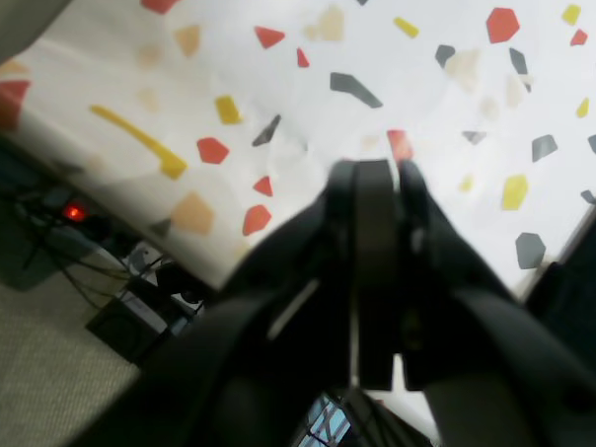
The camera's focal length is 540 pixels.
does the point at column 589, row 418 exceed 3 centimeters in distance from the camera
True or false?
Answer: True
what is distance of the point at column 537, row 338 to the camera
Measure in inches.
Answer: 2.8 inches
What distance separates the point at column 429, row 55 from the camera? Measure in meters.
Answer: 0.184 meters
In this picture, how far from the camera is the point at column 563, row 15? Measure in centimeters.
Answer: 19.1 centimeters
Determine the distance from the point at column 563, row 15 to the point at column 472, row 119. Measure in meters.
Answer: 0.055 meters
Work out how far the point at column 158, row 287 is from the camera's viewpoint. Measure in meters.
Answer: 0.892 meters
